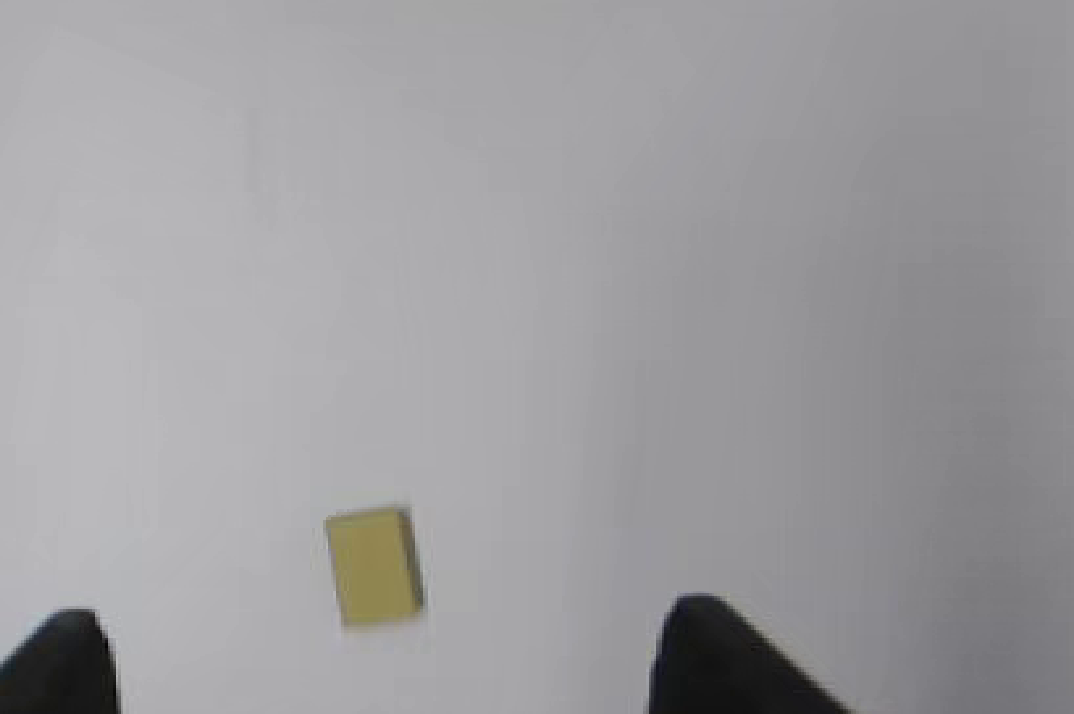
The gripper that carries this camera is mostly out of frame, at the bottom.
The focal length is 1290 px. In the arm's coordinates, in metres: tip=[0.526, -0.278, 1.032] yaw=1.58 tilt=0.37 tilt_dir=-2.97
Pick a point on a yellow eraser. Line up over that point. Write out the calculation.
Yellow eraser: at (374, 568)
Spot straight below the gripper: (426, 474)
Error right in the image ≈ -0.014 m
Error up in the image ≈ -0.025 m
Image right, in the arm's axes = (cos(yaw), sin(yaw)) = (cos(1.58), sin(1.58)) = (-0.009, 1.000)
Image up, in the arm's axes = (-sin(yaw), cos(yaw)) = (-1.000, -0.009)
Move = error right × image right + error up × image up = -0.014 × (-0.009, 1.000) + (-0.025) × (-1.000, -0.009) = (0.025, -0.014) m
New position = tip + move = (0.526, -0.278) + (0.025, -0.014) = (0.551, -0.292) m
Distance to move = √(0.025² + (-0.014)²) = 0.029 m
Lined up to begin with (within 0.02 m)? 0.029 ≥ 0.02, so no
